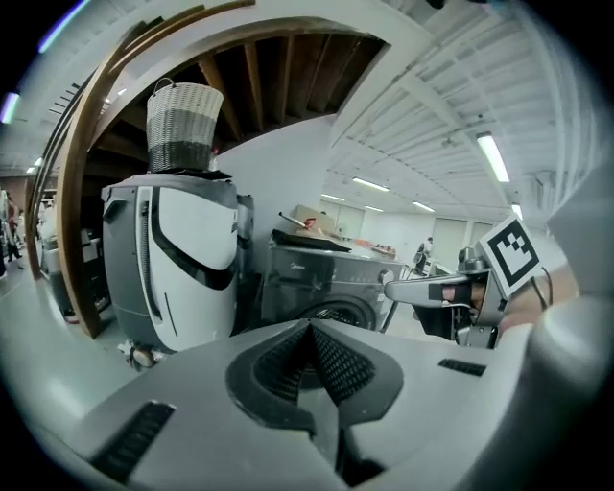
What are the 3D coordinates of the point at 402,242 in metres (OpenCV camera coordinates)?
(4.119, -0.221, 5.589)

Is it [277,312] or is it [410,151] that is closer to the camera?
[277,312]

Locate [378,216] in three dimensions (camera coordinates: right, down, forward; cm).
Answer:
(352.6, -152.8, 662.8)

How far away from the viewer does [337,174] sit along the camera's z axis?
13.236 feet

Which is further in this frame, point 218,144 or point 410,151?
point 410,151

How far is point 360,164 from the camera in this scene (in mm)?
3162

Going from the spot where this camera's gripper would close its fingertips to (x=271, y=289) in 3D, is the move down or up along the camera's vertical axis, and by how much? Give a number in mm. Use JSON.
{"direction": "down", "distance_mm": 97}

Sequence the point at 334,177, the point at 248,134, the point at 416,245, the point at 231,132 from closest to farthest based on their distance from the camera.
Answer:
the point at 231,132
the point at 248,134
the point at 334,177
the point at 416,245

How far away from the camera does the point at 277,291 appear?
19.81 inches

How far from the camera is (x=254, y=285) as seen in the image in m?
1.647

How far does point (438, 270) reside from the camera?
4011mm

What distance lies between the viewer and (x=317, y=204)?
1.985 m

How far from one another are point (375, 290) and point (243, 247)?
115.8 cm

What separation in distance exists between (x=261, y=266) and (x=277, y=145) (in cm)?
159.6

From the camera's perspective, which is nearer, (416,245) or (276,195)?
(276,195)

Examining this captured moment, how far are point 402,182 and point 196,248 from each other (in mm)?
4701

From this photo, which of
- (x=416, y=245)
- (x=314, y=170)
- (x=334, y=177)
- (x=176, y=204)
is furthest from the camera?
(x=416, y=245)

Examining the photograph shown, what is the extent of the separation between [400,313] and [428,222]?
4.764 meters

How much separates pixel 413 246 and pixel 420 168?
3724mm

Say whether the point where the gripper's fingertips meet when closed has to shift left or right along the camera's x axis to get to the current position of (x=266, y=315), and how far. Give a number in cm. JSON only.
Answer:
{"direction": "left", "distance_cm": 16.6}

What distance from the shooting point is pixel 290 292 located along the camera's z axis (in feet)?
1.667

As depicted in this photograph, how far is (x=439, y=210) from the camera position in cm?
430.7

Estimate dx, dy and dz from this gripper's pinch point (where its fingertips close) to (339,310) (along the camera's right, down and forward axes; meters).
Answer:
(0.131, 0.218, 0.476)

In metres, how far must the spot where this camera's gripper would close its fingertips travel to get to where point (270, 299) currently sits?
0.447

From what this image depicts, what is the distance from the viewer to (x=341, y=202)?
20.423ft

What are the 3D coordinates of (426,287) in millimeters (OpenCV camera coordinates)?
(133, 44, 131)

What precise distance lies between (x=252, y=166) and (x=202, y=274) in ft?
5.034
